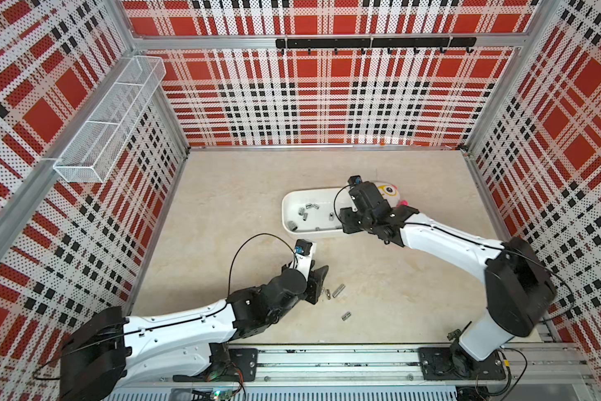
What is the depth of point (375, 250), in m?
0.958
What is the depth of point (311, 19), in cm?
88.4
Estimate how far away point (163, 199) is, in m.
1.133
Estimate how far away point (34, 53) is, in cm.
61.4
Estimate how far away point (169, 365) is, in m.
0.548
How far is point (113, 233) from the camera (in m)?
0.849
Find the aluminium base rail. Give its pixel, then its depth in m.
(522, 380), 0.693 m
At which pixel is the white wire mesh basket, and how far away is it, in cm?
(90, 156), 69.5 cm
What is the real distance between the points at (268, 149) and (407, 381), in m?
0.936
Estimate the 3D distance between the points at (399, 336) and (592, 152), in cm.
66.2
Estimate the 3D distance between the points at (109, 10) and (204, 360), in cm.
91.4
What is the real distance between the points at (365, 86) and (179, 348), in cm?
93.3
